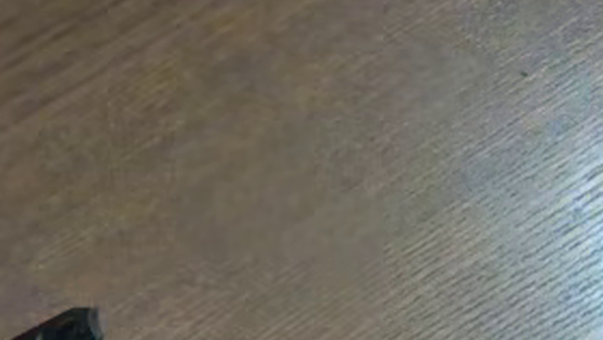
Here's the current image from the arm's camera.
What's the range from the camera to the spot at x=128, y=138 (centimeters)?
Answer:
19.8
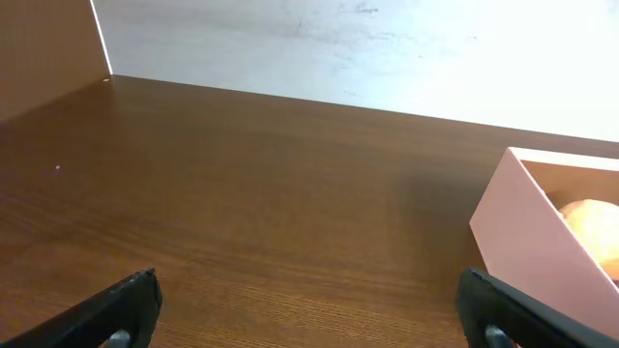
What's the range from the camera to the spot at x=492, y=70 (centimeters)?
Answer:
53.0
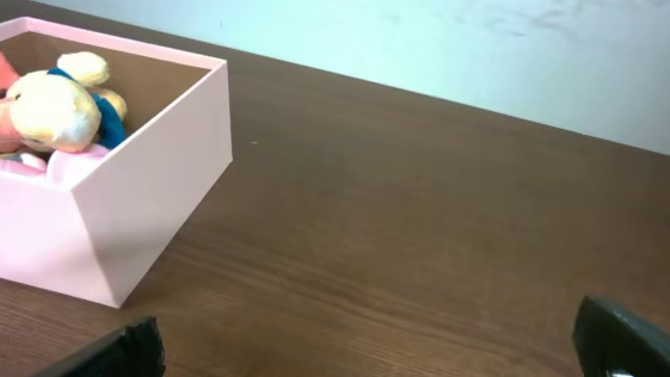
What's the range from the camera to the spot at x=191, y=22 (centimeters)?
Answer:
63.4
